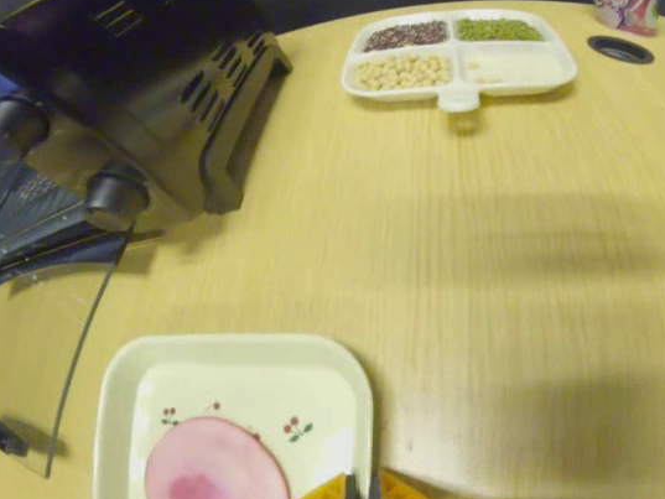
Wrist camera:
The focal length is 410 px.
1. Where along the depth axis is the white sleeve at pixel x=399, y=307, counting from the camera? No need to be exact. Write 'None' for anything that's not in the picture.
None
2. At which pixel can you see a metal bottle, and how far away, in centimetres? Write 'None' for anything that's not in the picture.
None
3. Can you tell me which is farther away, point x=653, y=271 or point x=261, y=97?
point x=261, y=97
